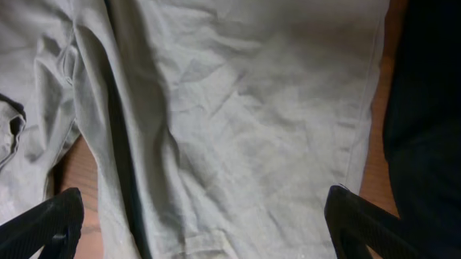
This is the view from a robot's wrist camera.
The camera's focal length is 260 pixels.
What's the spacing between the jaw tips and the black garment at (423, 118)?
I'd put it at 20 centimetres.
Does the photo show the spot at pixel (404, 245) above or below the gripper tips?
The spot at pixel (404, 245) appears below the gripper tips in the photo.
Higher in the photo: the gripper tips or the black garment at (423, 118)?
The black garment at (423, 118) is higher in the photo.
